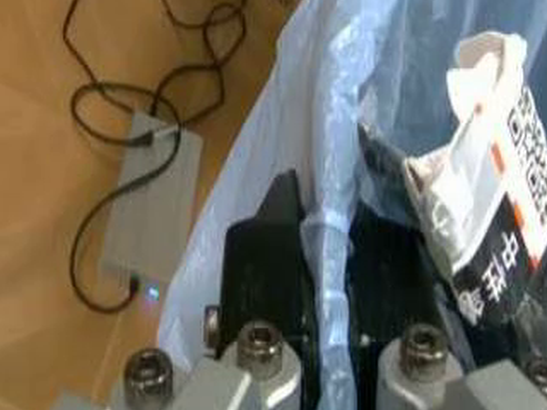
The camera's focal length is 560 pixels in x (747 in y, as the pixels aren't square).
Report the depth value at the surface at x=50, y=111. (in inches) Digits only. 40.0
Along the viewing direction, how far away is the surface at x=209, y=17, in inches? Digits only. 50.4
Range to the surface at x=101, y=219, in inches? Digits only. 37.7
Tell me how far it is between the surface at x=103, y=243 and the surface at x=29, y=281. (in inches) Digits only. 4.9
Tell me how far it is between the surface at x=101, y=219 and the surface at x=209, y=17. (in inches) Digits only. 19.4
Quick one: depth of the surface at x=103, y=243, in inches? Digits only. 36.9
